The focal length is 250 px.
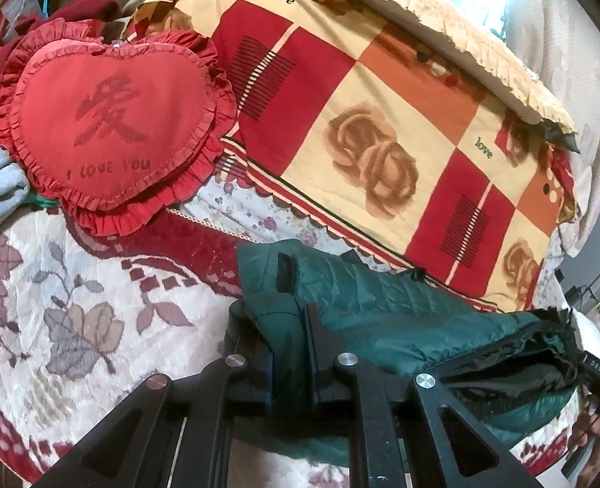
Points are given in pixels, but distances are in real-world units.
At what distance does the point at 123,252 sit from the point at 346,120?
0.433 m

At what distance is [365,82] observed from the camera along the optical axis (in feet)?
1.254

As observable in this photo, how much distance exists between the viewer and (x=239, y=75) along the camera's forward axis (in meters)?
0.368

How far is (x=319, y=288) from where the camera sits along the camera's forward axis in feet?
0.960

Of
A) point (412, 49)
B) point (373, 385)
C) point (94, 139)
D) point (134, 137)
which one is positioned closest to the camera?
point (373, 385)

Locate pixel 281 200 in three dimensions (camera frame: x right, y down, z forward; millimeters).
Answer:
(-31, -74, 431)

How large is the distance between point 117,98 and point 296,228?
372 millimetres

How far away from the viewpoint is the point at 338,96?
1.292 ft

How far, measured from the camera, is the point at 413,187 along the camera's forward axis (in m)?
0.449

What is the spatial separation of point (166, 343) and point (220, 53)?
0.480 metres

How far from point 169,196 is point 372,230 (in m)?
0.362

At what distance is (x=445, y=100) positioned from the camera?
38.9cm

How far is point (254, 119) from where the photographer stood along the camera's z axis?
0.386 meters

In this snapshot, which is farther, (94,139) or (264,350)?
(94,139)

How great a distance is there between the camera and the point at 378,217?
0.451 meters

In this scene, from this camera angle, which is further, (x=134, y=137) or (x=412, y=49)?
(x=412, y=49)

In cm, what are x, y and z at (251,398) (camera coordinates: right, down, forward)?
(-1.4, 4.6, 6.6)

